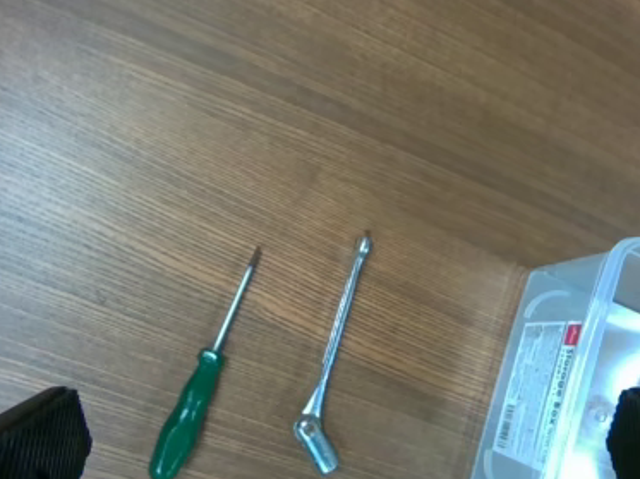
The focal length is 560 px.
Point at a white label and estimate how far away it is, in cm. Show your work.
Pixel: (541, 368)
Edges: (518, 459), (553, 322)
Size in the image = √((553 - 518)² + (459 - 322)²) = 141 px
True size ≈ 7.8 cm
Distance = focal length · true size / size in the image = 560 · 7.8 / 141 = 31.0 cm
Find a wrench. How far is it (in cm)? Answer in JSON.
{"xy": [307, 424], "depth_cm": 32.7}
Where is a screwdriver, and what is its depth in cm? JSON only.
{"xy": [177, 438], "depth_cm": 30.5}
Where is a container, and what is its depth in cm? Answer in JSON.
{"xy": [635, 318], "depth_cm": 40.4}
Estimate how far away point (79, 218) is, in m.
0.319
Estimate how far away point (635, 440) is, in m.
0.088
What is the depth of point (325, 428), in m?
0.337
